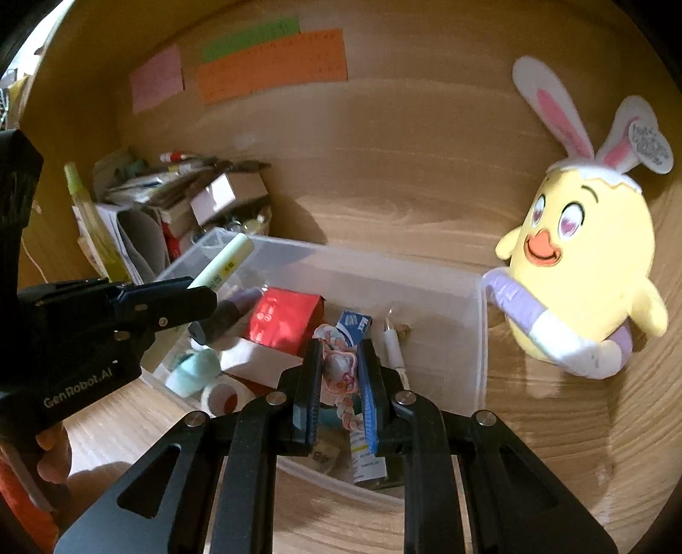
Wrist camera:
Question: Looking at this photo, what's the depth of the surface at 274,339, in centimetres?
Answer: 21.0

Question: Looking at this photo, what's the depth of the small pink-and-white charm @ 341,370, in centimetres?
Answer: 11.0

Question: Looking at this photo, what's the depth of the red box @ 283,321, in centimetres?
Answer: 21.9

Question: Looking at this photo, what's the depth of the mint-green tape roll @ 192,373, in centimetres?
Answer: 16.7

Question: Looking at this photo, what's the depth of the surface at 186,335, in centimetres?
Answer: 22.4

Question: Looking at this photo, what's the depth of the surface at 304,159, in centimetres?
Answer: 28.7

